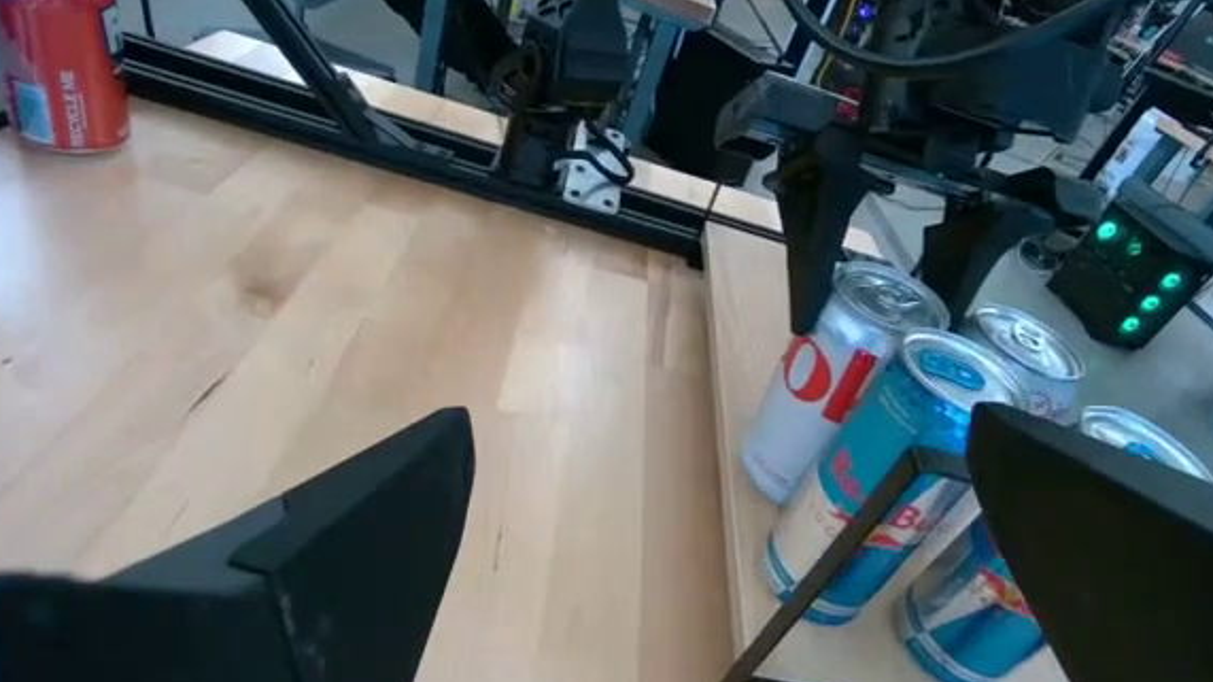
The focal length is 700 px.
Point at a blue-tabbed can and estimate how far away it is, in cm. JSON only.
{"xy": [967, 623], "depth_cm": 28.6}
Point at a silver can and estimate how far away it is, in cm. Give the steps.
Position in the image: (1112, 423)
Edges: (1082, 413), (1199, 458)
Size in pixels = sqrt((1199 - 1082)^2 + (458 - 413)^2) = 125 px
True size: about 4.4 cm
Depth = focal length * true size / size in pixels = 700 * 4.4 / 125 = 24.6 cm
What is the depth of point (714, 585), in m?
0.364
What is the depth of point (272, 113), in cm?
57.4
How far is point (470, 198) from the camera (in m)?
0.599
